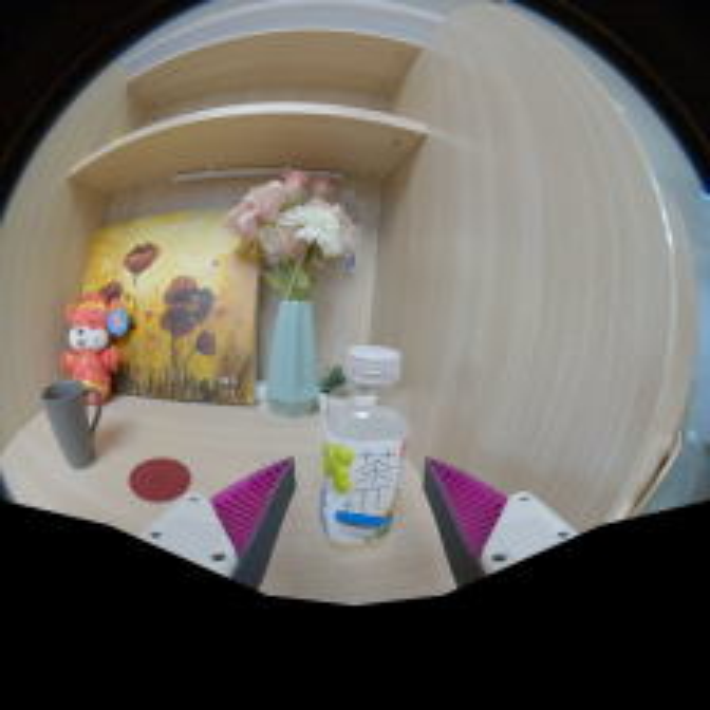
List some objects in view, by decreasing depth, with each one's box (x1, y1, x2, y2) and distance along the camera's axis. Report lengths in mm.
- yellow flower painting: [82, 209, 260, 406], 462 mm
- small potted plant: [320, 365, 345, 418], 460 mm
- light blue vase: [266, 301, 320, 418], 446 mm
- pink and white flowers: [225, 171, 361, 301], 366 mm
- dark red round coaster: [130, 460, 190, 504], 237 mm
- clear plastic bottle: [320, 345, 409, 548], 176 mm

